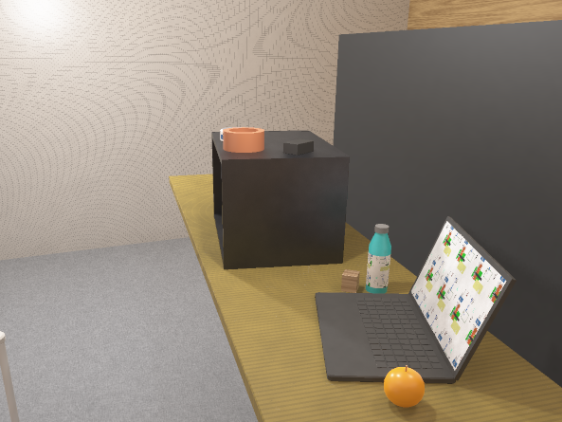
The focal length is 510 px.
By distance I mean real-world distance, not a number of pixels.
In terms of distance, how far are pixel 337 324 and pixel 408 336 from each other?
0.136 metres

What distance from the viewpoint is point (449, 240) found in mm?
1047

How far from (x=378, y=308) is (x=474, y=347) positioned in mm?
268

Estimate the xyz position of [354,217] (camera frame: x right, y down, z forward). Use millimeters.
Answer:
(321, 29, 2247)

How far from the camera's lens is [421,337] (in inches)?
38.23

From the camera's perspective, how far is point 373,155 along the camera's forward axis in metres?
2.041

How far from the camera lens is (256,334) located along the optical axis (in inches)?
39.00

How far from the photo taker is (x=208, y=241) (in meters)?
1.477

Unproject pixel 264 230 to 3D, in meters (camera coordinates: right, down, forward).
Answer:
(-0.040, 0.050, 1.274)

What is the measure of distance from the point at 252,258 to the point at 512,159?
69.7 cm

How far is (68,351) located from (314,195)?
184.0 cm

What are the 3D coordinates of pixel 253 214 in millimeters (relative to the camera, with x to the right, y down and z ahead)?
(-67, 9, 1256)

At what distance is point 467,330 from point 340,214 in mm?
502

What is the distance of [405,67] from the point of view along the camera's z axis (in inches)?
70.19

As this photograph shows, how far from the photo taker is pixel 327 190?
127.2 centimetres

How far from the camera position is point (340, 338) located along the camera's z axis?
962mm

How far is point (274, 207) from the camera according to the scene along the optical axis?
1260 mm
